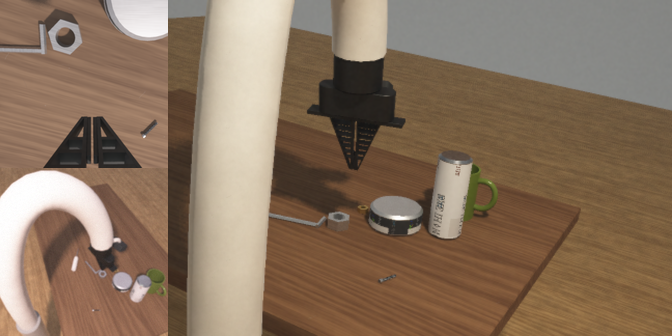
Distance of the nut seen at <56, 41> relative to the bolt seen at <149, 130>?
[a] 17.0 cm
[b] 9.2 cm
[a] 17.0 cm
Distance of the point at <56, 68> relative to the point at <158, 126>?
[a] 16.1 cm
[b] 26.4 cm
[a] 16.1 cm
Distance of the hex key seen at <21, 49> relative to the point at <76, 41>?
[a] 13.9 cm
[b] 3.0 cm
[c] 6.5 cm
[c] 6.5 cm
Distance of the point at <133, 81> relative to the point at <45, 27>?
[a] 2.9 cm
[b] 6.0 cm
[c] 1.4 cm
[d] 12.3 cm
[d] 12.3 cm
